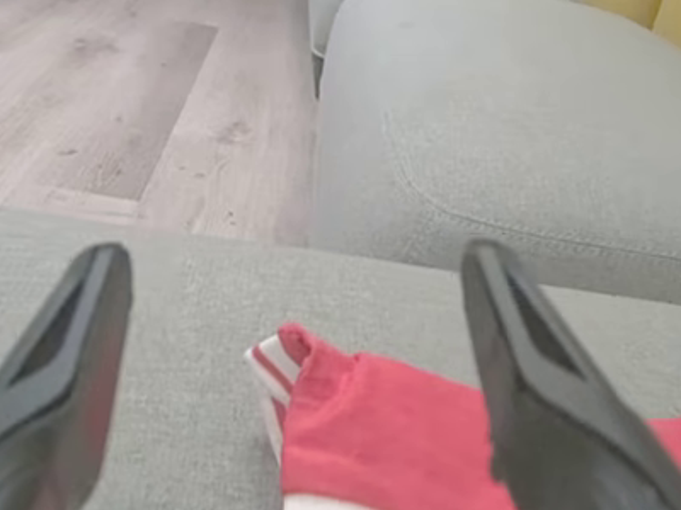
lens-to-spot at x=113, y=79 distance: 1.716 m.
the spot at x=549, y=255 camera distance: 0.594 m.
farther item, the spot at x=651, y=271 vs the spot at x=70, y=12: The spot at x=70, y=12.
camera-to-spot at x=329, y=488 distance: 0.224 m.
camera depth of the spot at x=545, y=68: 0.916 m.
